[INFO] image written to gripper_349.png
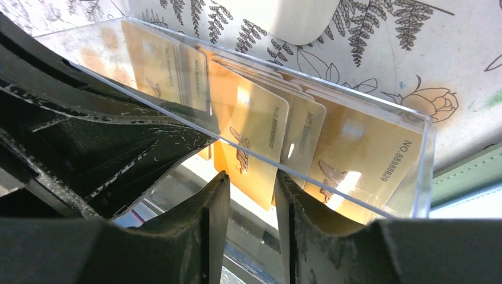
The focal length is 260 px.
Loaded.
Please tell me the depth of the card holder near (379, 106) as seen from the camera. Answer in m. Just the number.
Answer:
0.112
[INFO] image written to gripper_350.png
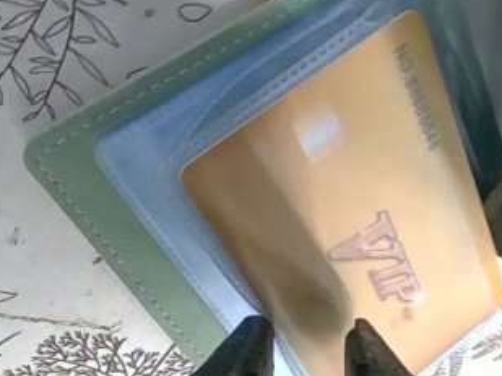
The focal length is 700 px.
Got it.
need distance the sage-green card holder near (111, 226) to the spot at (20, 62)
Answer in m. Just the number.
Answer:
0.038
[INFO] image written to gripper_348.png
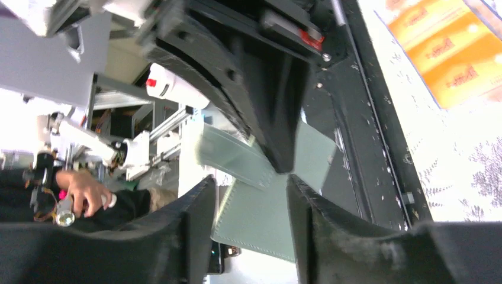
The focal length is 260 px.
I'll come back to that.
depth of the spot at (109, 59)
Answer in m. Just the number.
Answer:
2.404
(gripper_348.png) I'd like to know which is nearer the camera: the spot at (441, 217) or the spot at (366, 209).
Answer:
spot at (441, 217)
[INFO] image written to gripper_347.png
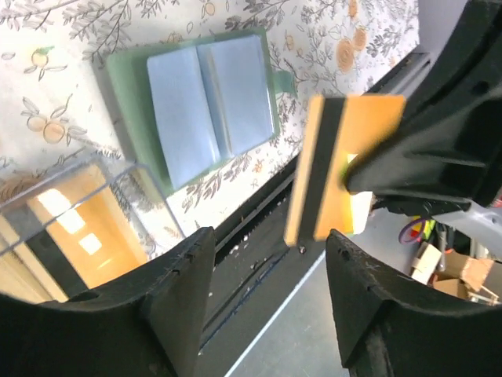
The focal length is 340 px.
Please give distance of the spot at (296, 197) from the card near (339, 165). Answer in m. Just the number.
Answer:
0.027
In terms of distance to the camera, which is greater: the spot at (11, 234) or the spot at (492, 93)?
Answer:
spot at (11, 234)
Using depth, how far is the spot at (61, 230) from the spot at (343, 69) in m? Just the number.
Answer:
0.353
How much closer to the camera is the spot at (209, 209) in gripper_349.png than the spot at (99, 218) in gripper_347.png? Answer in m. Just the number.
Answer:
0.139
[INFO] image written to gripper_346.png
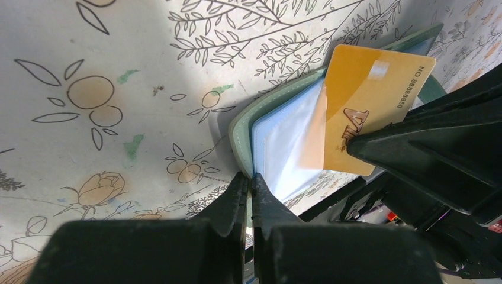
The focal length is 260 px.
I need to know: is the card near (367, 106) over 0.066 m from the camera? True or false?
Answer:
True.
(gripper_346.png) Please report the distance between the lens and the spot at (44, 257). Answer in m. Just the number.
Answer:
0.031
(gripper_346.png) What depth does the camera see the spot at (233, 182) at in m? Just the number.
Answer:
0.120
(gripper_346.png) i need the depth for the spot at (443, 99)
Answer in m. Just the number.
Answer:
0.149
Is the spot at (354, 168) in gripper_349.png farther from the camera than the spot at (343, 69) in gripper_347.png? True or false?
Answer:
False.
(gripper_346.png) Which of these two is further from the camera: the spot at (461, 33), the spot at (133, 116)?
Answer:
spot at (461, 33)
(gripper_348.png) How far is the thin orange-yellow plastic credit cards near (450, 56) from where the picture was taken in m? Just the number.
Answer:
0.342
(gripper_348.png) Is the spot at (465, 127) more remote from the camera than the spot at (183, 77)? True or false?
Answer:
True.
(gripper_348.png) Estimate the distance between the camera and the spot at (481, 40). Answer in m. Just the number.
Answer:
0.322
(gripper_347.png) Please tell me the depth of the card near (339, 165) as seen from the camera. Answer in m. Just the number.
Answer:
0.173
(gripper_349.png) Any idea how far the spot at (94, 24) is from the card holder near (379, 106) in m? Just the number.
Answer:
0.206
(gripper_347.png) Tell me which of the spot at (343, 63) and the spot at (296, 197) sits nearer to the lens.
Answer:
spot at (296, 197)
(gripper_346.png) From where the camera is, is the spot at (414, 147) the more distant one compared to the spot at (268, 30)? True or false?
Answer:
True.
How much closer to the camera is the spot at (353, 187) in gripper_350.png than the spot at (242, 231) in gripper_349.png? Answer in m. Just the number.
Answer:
0.121
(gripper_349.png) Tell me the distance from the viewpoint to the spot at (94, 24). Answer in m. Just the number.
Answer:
0.192
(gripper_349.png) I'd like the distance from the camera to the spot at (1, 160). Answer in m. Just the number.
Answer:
0.079
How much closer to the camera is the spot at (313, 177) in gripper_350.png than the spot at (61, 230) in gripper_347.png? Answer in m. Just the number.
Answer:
0.074
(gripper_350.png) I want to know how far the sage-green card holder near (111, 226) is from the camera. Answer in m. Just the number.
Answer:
0.154
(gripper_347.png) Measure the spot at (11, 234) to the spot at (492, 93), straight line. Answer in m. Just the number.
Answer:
0.275
